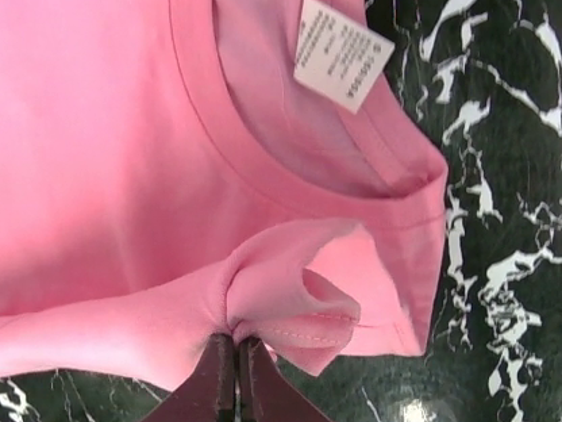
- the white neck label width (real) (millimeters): 37
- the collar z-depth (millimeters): 226
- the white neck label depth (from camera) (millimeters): 219
